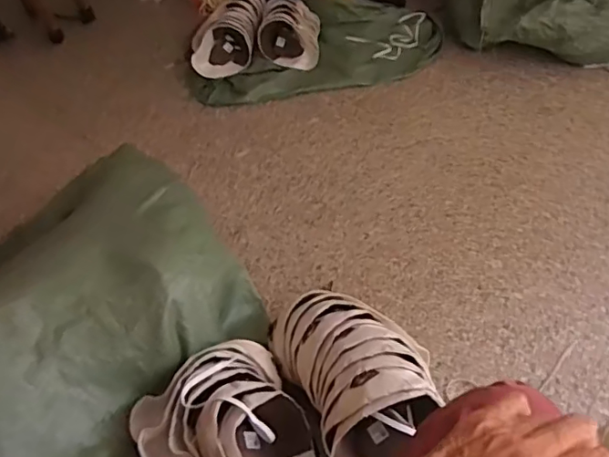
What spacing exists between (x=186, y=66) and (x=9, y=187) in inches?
27.26

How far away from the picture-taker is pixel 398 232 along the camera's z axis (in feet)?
3.82

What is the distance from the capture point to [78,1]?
211.1cm

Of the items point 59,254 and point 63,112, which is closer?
point 59,254

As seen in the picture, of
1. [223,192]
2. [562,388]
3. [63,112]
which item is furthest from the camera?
[63,112]

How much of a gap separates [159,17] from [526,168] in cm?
149.6

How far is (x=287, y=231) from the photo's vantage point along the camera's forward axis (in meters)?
1.22

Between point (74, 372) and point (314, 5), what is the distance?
1480 mm

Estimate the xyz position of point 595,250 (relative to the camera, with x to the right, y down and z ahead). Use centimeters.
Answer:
(60.5, 4.5, 103.6)

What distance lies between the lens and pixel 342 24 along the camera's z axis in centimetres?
182.2

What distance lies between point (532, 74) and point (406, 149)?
517 millimetres

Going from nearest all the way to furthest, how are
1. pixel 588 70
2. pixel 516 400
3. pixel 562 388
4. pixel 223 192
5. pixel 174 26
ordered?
pixel 516 400 → pixel 562 388 → pixel 223 192 → pixel 588 70 → pixel 174 26

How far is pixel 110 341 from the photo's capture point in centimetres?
84.0

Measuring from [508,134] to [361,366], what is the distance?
0.86 m

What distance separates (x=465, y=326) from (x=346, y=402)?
1.062 feet

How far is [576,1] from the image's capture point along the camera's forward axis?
4.689ft

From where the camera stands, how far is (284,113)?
1562mm

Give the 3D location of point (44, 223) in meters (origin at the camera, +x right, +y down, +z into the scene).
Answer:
(-0.497, -0.009, 1.125)

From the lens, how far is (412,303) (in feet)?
3.35

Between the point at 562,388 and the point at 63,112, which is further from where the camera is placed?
the point at 63,112

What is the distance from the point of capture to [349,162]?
1.38m

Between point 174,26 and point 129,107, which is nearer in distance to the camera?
point 129,107

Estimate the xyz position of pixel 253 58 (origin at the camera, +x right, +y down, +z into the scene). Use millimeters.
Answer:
(-153, -546, 1779)
